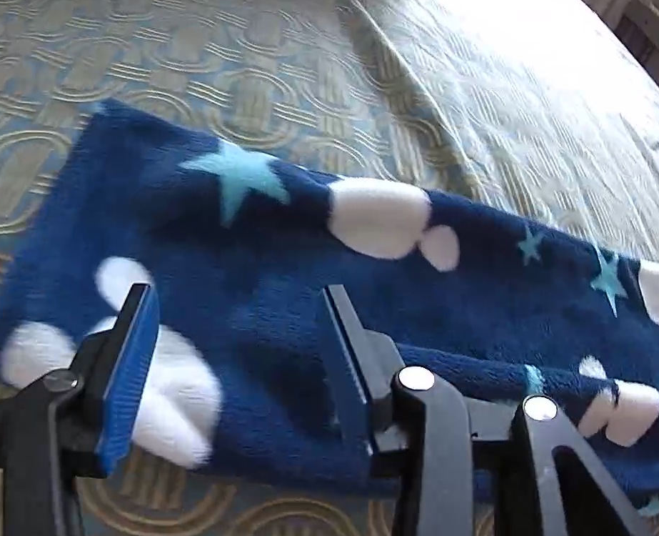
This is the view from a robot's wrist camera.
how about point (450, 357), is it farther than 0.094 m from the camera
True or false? true
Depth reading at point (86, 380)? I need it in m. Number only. 0.073
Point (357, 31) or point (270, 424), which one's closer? point (270, 424)
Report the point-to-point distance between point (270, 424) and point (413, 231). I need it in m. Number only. 0.126
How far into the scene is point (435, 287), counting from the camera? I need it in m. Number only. 0.235
